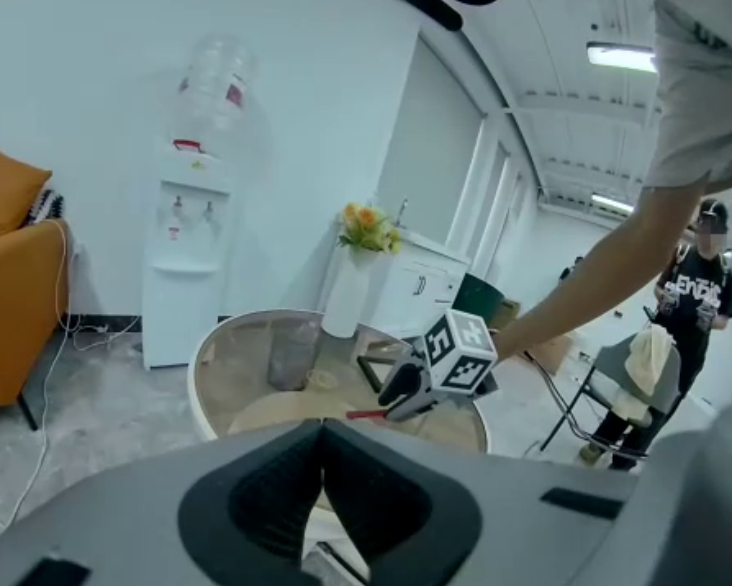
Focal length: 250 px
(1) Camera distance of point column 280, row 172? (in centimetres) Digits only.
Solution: 115.6
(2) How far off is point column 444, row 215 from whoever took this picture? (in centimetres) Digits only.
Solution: 261.6
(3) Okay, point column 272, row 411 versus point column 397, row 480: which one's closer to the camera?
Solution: point column 397, row 480
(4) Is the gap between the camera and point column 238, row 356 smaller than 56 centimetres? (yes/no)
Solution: Yes.
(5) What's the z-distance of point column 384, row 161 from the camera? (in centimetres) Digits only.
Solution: 171.2
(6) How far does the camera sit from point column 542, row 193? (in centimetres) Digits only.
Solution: 436.2
